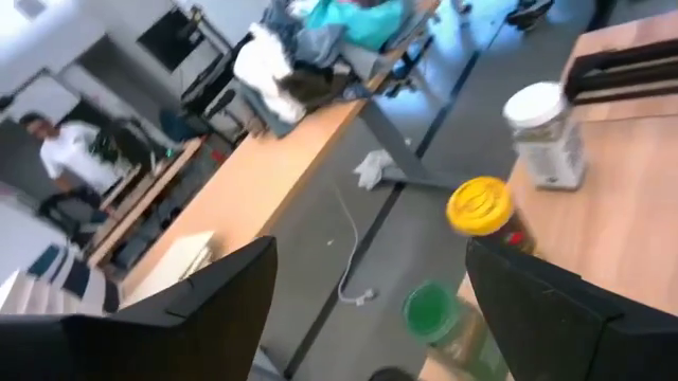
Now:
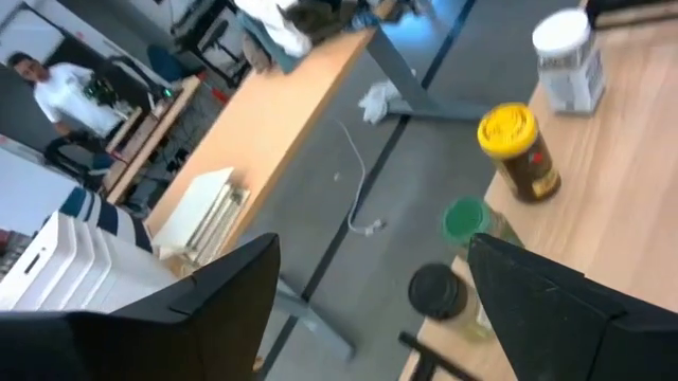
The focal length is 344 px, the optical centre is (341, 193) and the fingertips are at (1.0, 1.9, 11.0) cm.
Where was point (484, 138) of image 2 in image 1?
[454, 213]
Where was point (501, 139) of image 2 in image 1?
[471, 215]
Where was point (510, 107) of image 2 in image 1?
[482, 182]
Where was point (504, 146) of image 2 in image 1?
[475, 223]
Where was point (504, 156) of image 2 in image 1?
[475, 233]
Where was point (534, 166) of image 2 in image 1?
[513, 245]
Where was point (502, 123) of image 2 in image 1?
[472, 198]
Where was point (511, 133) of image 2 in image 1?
[482, 210]
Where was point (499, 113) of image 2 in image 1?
[470, 188]
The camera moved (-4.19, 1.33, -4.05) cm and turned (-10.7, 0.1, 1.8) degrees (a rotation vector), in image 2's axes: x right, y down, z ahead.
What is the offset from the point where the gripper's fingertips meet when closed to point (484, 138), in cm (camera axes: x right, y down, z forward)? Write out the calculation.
In image 1: (454, 213)
Lens distortion: small
Without the rotation = (454, 213) rotated by (10.7, -0.1, -1.8) degrees = (454, 145)
Shift in x = 454 − 484 = -30 px
Pixels from centre = 454 − 341 = 113 px
Depth = (focal length × move right − pixels from centre × move ahead) / shift = (344 × (-4.19) − 113 × (-4.05)) / (-30) = (-1441.36 − (-457.65)) / (-30) = -983.71 / (-30) = 32.8 cm
Right of the camera = (x − centre x) × depth / focal length = (484 − 341) × 32.8 / 344 = 13.6 cm
Down from the camera = (y − centre y) × depth / focal length = (138 − 193) × 32.8 / 344 = -5.2 cm
Offset = (right, down, depth) − fingertips = (13.6, -5.2, 32.8) − (1.0, 1.9, 11.0) = (12.6, -7.1, 21.8) cm
Would the fingertips close on that exact spot? no
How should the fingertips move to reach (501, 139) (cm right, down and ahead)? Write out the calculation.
In image 1: (471, 215)
Lens distortion: small
Without the rotation = (471, 215) rotated by (10.7, -0.1, -1.8) degrees = (471, 146)
Shift in x = 471 − 501 = -30 px
Pixels from centre = 471 − 341 = 130 px
Depth = (focal length × move right − pixels from centre × move ahead) / shift = (344 × (-4.19) − 130 × (-4.05)) / (-30) = (-1441.36 − (-526.5)) / (-30) = -914.86 / (-30) = 30.5 cm
Right of the camera ≈ 14.3 cm
Down from the camera ≈ -4.9 cm
Offset = (right, down, depth) − fingertips = (14.3, -4.9, 30.5) − (1.0, 1.9, 11.0) = (13.3, -6.8, 19.5) cm
Would the fingertips close on that exact spot? no
